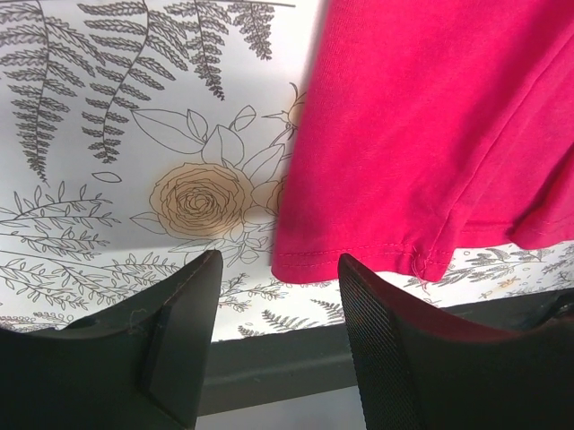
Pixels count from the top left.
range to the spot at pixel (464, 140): 141mm
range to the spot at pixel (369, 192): 152mm
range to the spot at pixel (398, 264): 184mm
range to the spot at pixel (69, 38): 93mm
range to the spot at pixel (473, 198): 157mm
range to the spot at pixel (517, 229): 193mm
